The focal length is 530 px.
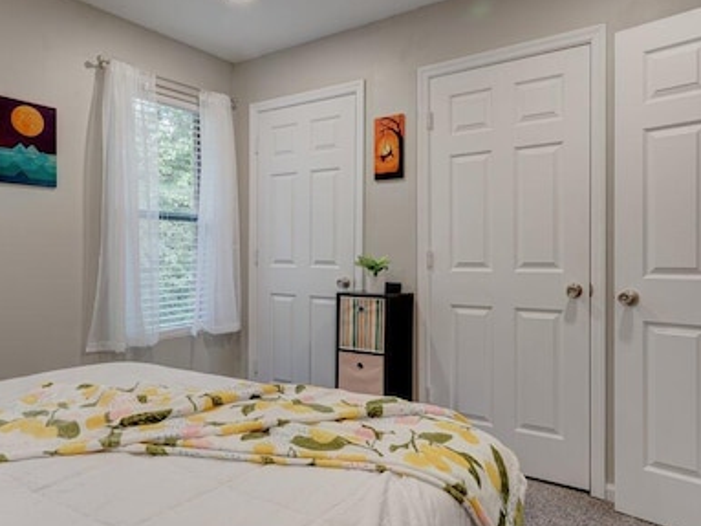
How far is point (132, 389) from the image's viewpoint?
1.80m

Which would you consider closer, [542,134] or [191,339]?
[542,134]

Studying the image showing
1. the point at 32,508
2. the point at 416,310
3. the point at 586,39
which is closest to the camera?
the point at 32,508

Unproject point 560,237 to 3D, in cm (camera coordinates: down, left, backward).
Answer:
(-13, -104, -281)

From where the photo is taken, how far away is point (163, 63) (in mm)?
3396

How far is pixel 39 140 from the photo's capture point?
2697 mm

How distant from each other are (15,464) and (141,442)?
0.28 meters

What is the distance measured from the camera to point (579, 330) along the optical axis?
9.06 ft

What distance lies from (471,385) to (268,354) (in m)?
1.49

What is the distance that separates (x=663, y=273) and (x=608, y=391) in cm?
62

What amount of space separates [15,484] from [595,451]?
2536 millimetres

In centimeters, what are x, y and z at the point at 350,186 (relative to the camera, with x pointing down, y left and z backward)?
(-50, 1, -346)

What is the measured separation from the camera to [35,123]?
2679mm

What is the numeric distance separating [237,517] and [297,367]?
274 centimetres

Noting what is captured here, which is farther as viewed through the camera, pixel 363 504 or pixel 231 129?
pixel 231 129

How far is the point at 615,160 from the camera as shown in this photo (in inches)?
103

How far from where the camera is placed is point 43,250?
274cm

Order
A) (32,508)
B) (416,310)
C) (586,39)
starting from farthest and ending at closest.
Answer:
(416,310) → (586,39) → (32,508)

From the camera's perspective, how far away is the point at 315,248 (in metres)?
3.60

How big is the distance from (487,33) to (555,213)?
1.05 metres

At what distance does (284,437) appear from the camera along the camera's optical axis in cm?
138

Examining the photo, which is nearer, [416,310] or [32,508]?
[32,508]

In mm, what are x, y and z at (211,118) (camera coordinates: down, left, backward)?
(-1023, 993, -3674)
